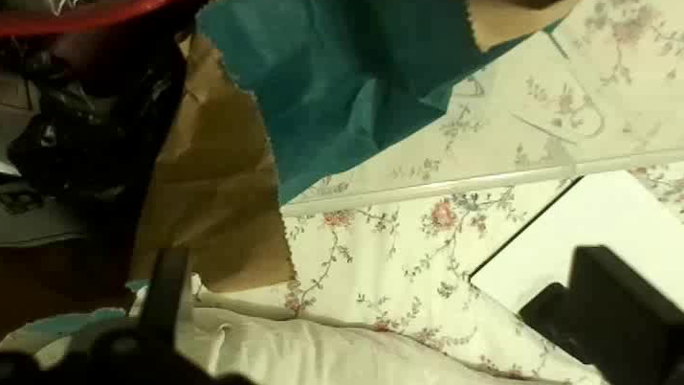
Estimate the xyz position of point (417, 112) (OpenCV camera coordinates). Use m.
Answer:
(0.030, -0.033, 0.291)

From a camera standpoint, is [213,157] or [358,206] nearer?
[213,157]

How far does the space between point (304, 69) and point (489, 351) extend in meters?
0.642

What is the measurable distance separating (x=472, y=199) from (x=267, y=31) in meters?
0.498

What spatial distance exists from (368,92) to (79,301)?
6.05 inches

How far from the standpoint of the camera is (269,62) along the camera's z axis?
0.297 metres

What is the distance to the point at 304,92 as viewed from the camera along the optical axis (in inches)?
11.90

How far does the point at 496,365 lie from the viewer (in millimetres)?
879

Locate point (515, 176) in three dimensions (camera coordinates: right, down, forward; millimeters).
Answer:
(175, -17, 751)

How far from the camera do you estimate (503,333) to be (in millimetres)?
858

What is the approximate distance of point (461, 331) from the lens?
838 millimetres

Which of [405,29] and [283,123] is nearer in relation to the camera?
[405,29]

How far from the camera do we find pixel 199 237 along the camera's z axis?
28.2 centimetres

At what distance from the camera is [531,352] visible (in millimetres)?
886

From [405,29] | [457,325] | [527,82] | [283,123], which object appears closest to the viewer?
[405,29]

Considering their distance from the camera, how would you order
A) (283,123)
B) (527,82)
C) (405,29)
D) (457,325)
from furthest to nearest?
(457,325), (527,82), (283,123), (405,29)

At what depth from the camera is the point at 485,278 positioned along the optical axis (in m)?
0.809

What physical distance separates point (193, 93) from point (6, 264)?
117mm

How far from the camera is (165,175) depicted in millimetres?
299

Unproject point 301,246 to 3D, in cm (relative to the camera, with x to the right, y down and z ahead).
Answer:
(-4.2, 5.5, 71.9)

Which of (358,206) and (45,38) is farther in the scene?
(358,206)

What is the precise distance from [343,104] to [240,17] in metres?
0.058

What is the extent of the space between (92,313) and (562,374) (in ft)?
2.502
